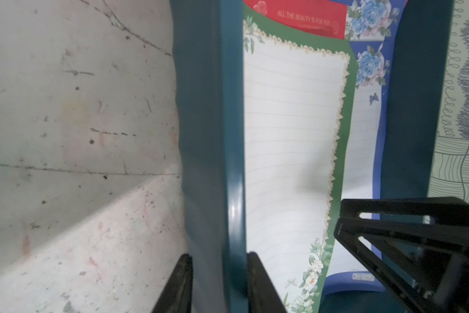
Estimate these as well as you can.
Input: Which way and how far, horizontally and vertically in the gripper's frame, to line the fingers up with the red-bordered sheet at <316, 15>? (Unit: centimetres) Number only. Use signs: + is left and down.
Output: -8, -9
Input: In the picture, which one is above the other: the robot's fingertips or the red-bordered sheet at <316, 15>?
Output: the red-bordered sheet at <316, 15>
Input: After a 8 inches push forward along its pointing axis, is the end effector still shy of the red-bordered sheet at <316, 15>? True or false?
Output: false
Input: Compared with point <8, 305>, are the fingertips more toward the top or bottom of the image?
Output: top
